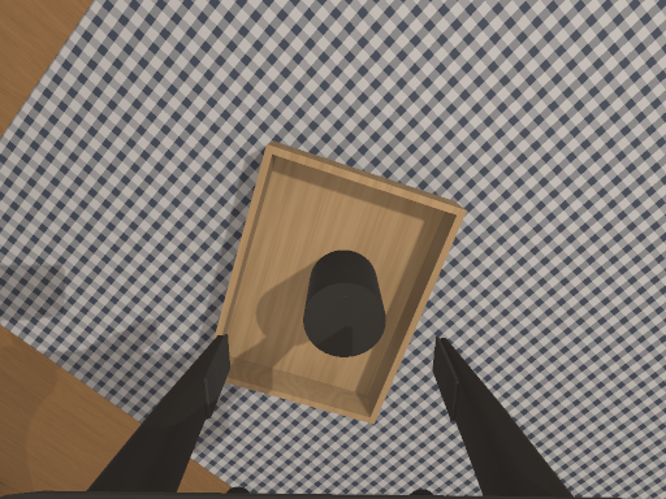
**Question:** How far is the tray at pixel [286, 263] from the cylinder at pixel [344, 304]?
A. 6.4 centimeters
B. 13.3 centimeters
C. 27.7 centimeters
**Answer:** A

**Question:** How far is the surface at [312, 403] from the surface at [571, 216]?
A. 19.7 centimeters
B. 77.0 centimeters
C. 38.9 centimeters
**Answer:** A

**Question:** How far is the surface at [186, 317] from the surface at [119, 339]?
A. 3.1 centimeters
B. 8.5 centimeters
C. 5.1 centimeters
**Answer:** C

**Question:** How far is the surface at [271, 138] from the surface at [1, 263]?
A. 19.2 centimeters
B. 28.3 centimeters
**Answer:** A

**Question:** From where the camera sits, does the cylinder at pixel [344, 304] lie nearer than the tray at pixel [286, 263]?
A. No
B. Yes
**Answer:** B

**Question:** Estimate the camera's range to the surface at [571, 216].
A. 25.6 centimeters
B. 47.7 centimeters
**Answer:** A

